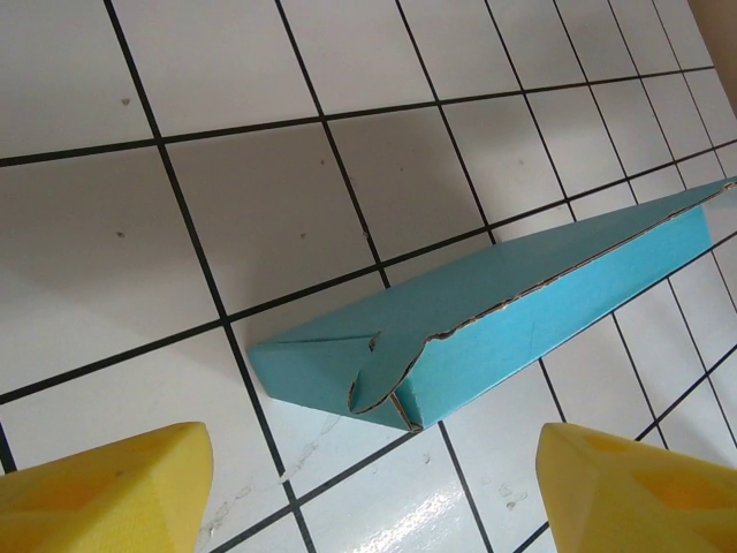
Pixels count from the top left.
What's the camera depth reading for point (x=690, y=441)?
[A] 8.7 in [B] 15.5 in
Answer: [B]
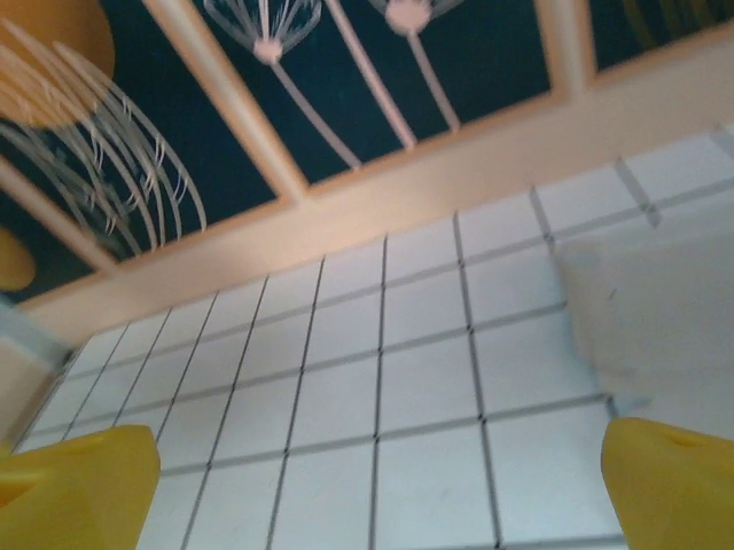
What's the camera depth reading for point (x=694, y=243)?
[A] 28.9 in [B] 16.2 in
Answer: [B]
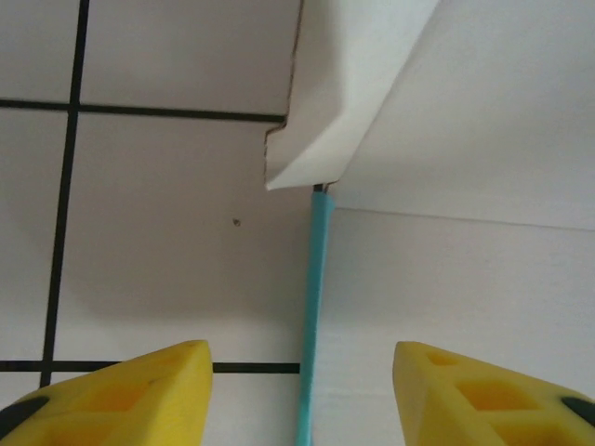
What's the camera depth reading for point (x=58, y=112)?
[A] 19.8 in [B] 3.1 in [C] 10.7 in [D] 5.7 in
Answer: [D]
